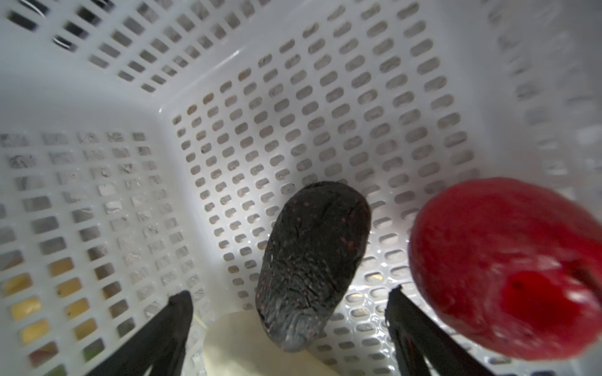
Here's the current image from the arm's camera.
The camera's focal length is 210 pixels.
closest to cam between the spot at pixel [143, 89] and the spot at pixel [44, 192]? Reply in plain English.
That would be the spot at pixel [44, 192].

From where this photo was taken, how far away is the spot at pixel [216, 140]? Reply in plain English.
Estimated at 15.1 cm.

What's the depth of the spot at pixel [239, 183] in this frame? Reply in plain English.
Depth: 15.0 cm.

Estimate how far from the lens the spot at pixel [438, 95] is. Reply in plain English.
I'd estimate 10.9 cm.

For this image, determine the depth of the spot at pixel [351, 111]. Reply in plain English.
12.2 cm, roughly.

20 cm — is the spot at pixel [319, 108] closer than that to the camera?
Yes

